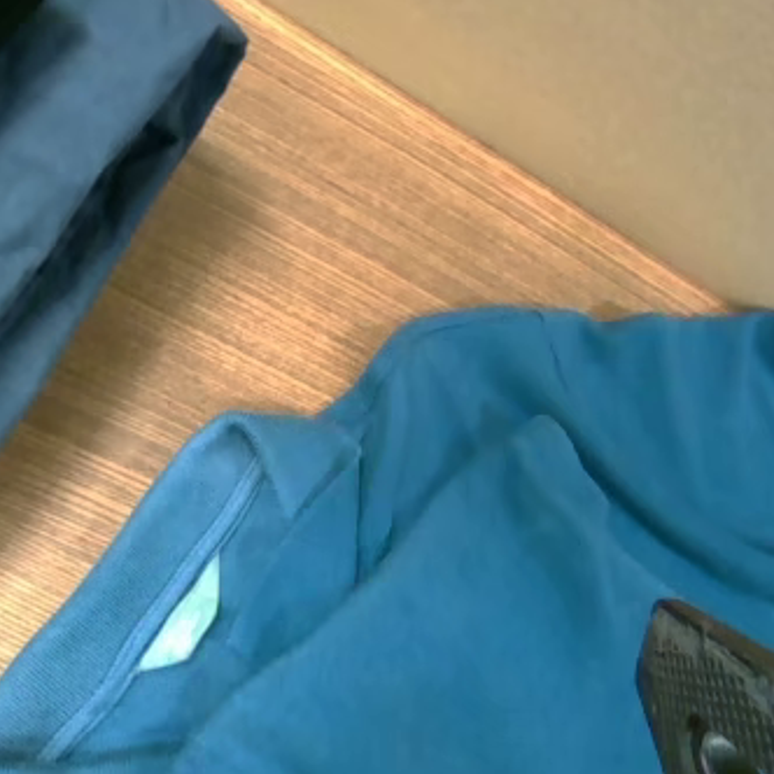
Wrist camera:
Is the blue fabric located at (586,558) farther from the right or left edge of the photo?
left
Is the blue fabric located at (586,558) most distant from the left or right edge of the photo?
left
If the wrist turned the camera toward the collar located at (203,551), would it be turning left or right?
left
